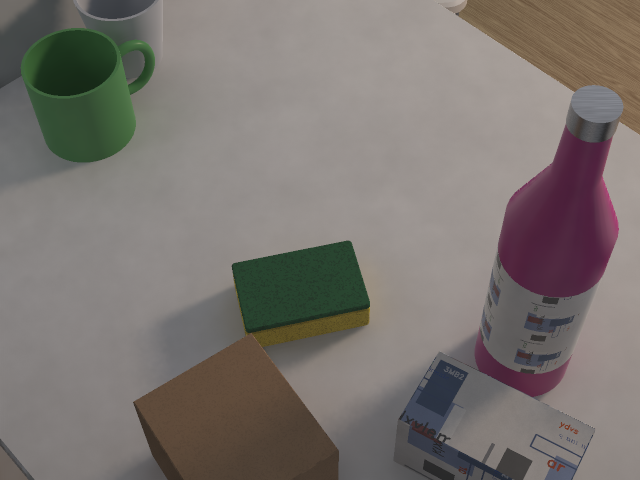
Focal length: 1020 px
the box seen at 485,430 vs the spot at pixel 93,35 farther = The spot at pixel 93,35
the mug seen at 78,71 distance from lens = 98 centimeters
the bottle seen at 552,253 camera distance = 66 centimeters
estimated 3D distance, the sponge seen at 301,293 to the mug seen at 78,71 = 34 centimeters
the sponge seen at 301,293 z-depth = 83 centimeters
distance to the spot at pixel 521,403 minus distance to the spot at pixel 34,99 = -18 centimeters
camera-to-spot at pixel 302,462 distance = 68 centimeters
